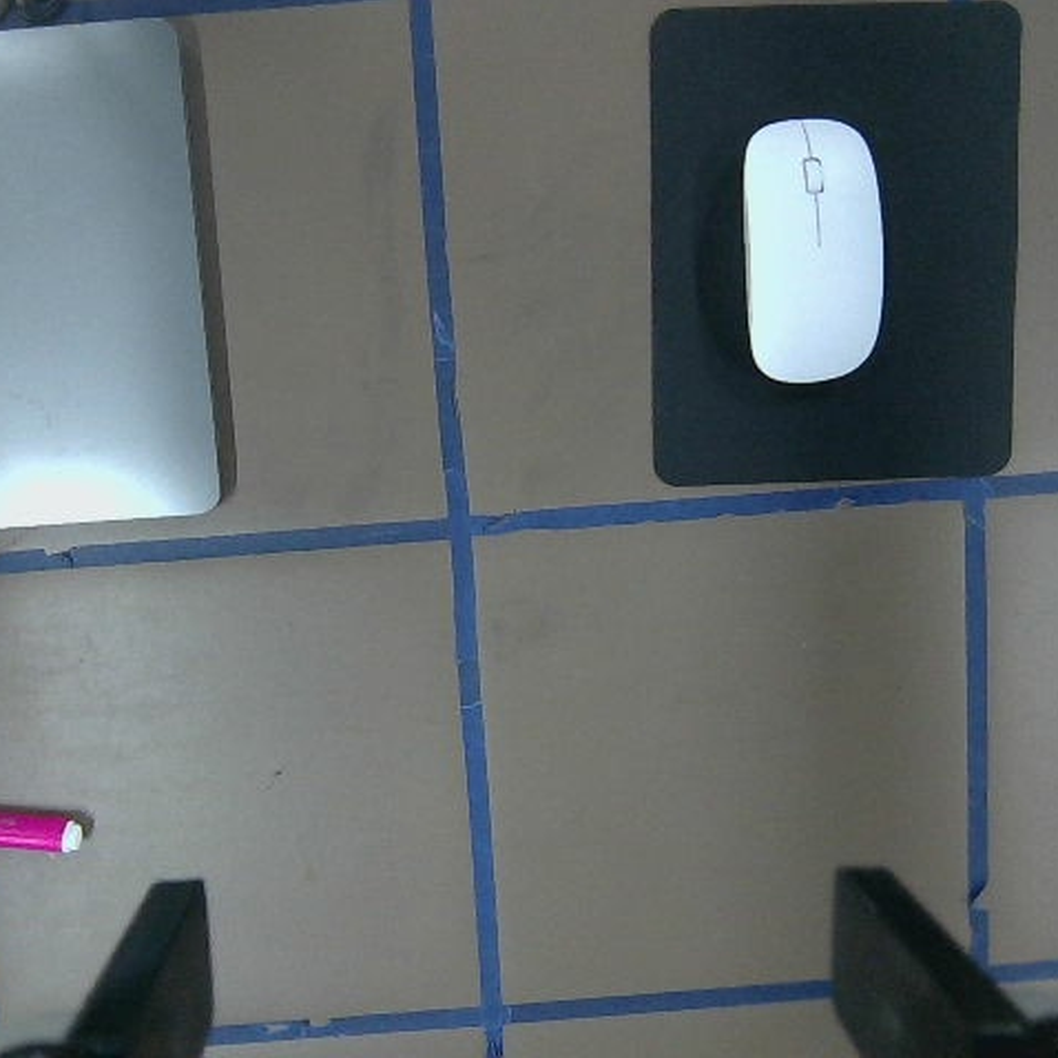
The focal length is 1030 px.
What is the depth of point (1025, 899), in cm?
49.5
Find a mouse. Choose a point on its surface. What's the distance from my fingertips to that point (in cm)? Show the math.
Where the fingertips would meet: pixel (514, 897), depth ~ 16.0 cm
Mouse: pixel (813, 249), depth ~ 43.7 cm
Ahead = object depth - fingertip depth = 43.7 - 16.0 = 27.7 cm
Right of the fingertips ~ 14.7 cm
Down from the fingertips ~ -17.6 cm
Straight-line distance = sqrt(ahead**2 + right**2 + down**2) = sqrt(27.7**2 + 14.7**2 + (-17.6)**2) = 36.0 cm
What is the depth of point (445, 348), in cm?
46.3
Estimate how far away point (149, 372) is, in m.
0.458
